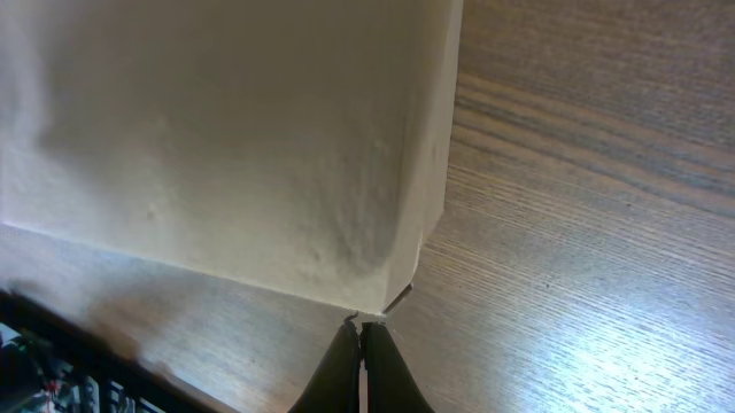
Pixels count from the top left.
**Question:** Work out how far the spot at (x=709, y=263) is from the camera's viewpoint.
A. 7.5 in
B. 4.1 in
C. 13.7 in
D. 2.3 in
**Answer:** A. 7.5 in

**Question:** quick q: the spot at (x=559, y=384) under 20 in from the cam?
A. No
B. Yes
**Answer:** B. Yes

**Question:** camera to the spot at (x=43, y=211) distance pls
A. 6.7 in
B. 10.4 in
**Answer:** A. 6.7 in

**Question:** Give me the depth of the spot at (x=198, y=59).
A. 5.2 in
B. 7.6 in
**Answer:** A. 5.2 in

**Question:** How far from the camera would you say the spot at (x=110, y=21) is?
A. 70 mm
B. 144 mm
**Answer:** B. 144 mm

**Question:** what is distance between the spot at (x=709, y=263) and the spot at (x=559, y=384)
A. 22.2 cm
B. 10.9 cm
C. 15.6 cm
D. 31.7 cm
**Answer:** B. 10.9 cm

